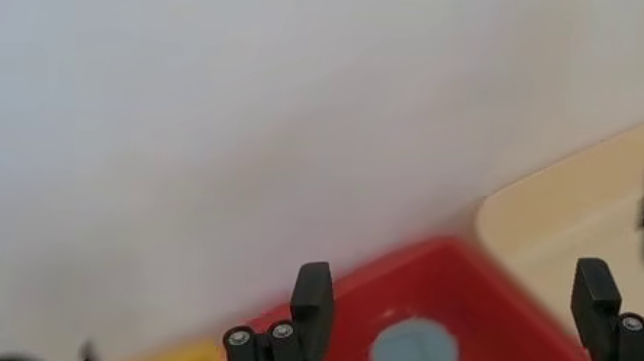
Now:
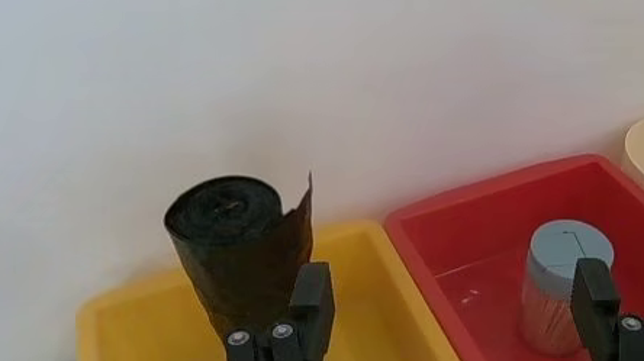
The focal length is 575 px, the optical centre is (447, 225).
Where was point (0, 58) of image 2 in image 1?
out of view
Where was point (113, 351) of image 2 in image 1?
out of view
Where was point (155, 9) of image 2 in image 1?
out of view
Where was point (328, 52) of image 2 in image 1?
[124, 191]
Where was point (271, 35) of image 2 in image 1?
[51, 186]
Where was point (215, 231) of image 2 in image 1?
out of view
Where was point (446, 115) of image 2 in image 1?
[277, 225]
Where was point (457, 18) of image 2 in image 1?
[265, 133]
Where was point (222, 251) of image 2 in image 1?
out of view
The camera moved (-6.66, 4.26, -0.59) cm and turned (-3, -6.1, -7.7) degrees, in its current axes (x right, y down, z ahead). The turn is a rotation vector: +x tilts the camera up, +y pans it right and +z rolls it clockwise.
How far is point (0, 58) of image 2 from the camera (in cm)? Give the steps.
Match in image 1: out of view, so can't triangulate
Estimated depth ≈ 25.7 cm
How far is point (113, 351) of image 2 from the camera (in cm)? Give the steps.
Match in image 1: out of view, so can't triangulate
Estimated depth ≈ 32.8 cm
